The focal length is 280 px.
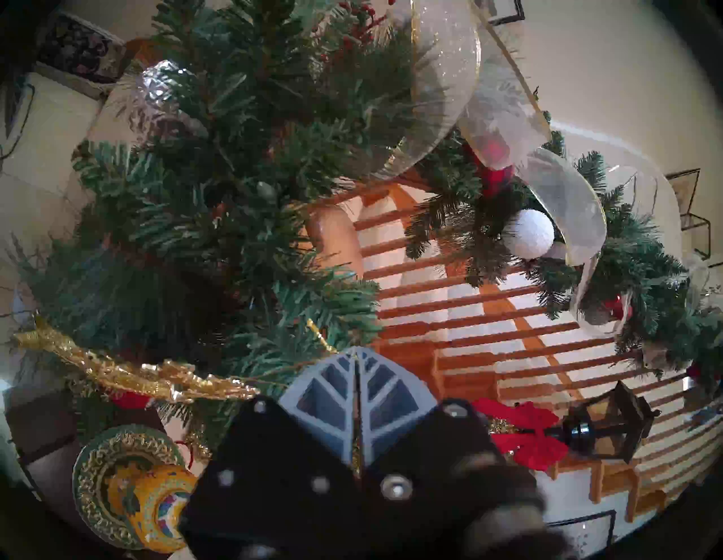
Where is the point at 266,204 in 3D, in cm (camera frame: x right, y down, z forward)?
(-4.9, -4.0, 14.7)

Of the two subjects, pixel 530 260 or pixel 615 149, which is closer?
pixel 530 260

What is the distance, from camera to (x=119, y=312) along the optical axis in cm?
16.2

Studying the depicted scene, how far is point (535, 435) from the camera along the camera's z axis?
70.4 cm

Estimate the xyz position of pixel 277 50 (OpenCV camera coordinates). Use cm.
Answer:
(-4.8, -13.8, 14.8)

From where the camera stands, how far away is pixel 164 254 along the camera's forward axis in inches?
6.40

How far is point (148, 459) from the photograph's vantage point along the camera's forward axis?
44.2 cm

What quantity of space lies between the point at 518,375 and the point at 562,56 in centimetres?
153.8

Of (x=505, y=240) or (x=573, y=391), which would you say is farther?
(x=573, y=391)

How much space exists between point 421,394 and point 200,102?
0.646ft

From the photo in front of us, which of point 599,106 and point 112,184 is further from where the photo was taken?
point 599,106

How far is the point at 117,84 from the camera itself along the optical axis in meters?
0.939

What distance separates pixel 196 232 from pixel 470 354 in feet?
3.204

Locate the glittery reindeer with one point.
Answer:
(137, 375)

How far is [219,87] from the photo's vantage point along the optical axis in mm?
149

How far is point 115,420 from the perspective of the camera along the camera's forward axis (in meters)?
0.413

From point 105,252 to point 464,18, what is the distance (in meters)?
0.270

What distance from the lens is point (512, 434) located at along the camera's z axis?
0.714 meters
